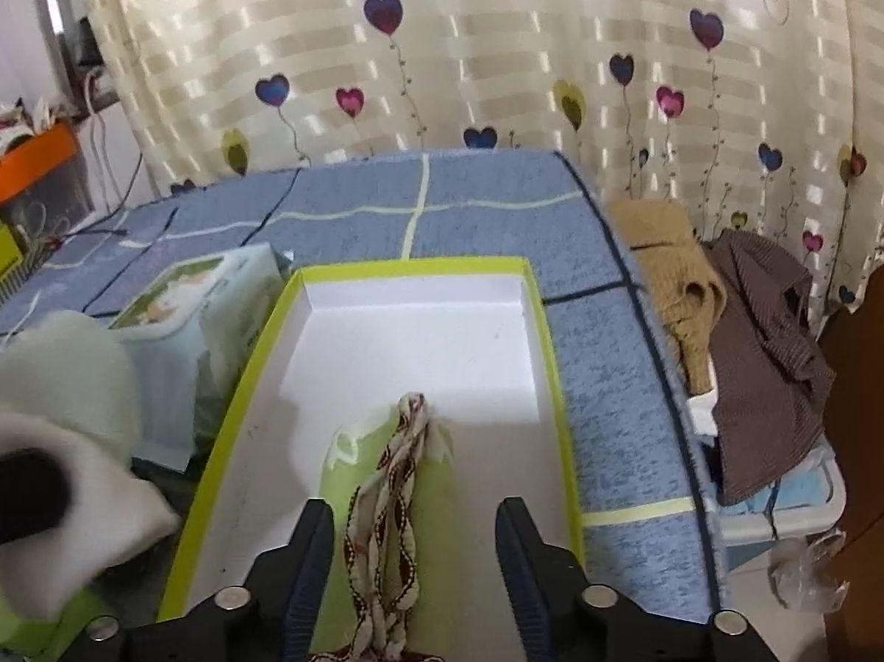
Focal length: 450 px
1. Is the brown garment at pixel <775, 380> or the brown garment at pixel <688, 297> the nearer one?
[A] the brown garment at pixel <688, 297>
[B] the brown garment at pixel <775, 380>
A
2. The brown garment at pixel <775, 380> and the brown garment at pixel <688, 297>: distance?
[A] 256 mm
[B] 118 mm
A
